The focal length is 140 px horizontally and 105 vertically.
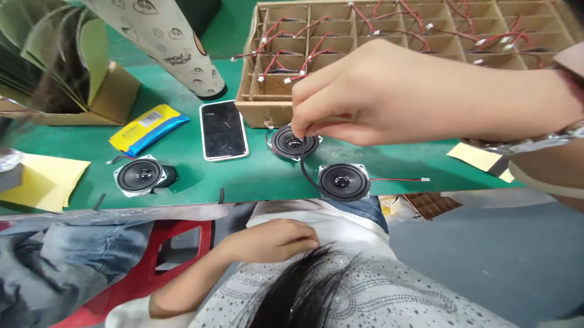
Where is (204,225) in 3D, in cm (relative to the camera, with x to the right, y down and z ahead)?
(-50.5, 47.5, 82.6)

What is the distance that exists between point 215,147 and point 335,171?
7.81 inches

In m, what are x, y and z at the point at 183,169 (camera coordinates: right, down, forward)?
(-0.185, 0.012, 0.243)

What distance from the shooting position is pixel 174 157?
0.820 ft

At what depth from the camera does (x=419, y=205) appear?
2.854 ft

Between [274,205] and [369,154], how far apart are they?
26.2 cm

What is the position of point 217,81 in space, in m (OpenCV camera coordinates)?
(-0.129, -0.192, 0.248)

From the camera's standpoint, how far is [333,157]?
23.5 centimetres

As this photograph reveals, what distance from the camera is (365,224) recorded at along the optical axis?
0.317 metres

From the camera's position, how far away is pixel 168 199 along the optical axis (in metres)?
0.230

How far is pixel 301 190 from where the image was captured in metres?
0.226

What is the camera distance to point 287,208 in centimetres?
34.6

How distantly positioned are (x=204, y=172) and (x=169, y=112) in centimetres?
16.7

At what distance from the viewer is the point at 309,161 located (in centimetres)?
23.5

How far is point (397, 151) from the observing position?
234 mm
